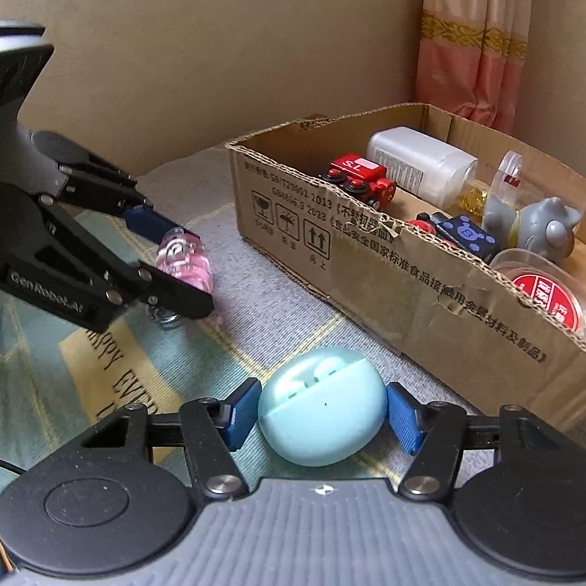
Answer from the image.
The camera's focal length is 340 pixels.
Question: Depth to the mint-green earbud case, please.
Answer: About 0.120 meters

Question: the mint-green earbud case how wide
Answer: About 0.051 meters

